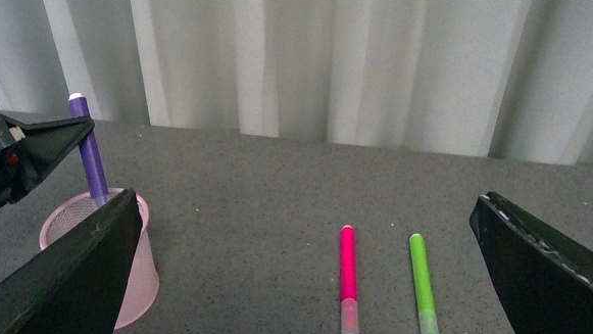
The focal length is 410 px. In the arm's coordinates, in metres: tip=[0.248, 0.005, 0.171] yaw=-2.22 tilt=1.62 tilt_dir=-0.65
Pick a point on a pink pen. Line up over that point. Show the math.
Pink pen: pixel (348, 266)
Where the gripper would land: below the image
Offset right in the image ≈ 0.067 m
Offset up in the image ≈ 0.221 m
Image right, in the arm's axes = (cos(yaw), sin(yaw)) = (cos(-2.22), sin(-2.22)) = (-0.605, -0.797)
Image up, in the arm's axes = (-sin(yaw), cos(yaw)) = (0.797, -0.605)
Move = offset right × image right + offset up × image up = 0.067 × (-0.605, -0.797) + 0.221 × (0.797, -0.605) = (0.136, -0.187) m
Goal = tip + move = (0.248, 0.005) + (0.136, -0.187) = (0.384, -0.182) m
Distance to move = √(0.136² + (-0.187)²) = 0.231 m
Already lined up (within 0.02 m)? 0.231 ≥ 0.02, so no
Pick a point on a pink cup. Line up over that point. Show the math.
Pink cup: pixel (145, 269)
Where the gripper would land: below the image
Offset right in the image ≈ -0.129 m
Offset up in the image ≈ 0.190 m
Image right, in the arm's axes = (cos(yaw), sin(yaw)) = (cos(-2.22), sin(-2.22)) = (-0.605, -0.797)
Image up, in the arm's axes = (-sin(yaw), cos(yaw)) = (0.797, -0.605)
Move = offset right × image right + offset up × image up = -0.129 × (-0.605, -0.797) + 0.190 × (0.797, -0.605) = (0.229, -0.012) m
Goal = tip + move = (0.248, 0.005) + (0.229, -0.012) = (0.477, -0.007) m
Distance to move = √(0.229² + (-0.012)²) = 0.229 m
Already lined up (within 0.02 m)? 0.229 ≥ 0.02, so no
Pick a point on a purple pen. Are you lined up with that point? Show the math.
Purple pen: pixel (92, 156)
Where the gripper would land: below the image
Offset right in the image ≈ -0.162 m
Offset up in the image ≈ 0.212 m
Image right, in the arm's axes = (cos(yaw), sin(yaw)) = (cos(-2.22), sin(-2.22)) = (-0.605, -0.797)
Image up, in the arm's axes = (-sin(yaw), cos(yaw)) = (0.797, -0.605)
Move = offset right × image right + offset up × image up = -0.162 × (-0.605, -0.797) + 0.212 × (0.797, -0.605) = (0.267, 0.001) m
Goal = tip + move = (0.248, 0.005) + (0.267, 0.001) = (0.515, 0.006) m
Distance to move = √(0.267² + 0.001²) = 0.267 m
Lined up (within 0.02 m)? 0.267 ≥ 0.02, so no
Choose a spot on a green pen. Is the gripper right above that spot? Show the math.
Green pen: pixel (422, 279)
Where the gripper would land: below the image
Offset right in the image ≈ 0.138 m
Offset up in the image ≈ 0.202 m
Image right, in the arm's axes = (cos(yaw), sin(yaw)) = (cos(-2.22), sin(-2.22)) = (-0.605, -0.797)
Image up, in the arm's axes = (-sin(yaw), cos(yaw)) = (0.797, -0.605)
Move = offset right × image right + offset up × image up = 0.138 × (-0.605, -0.797) + 0.202 × (0.797, -0.605) = (0.078, -0.232) m
Goal = tip + move = (0.248, 0.005) + (0.078, -0.232) = (0.326, -0.227) m
Distance to move = √(0.078² + (-0.232)²) = 0.245 m
Lined up (within 0.02 m)? 0.245 ≥ 0.02, so no
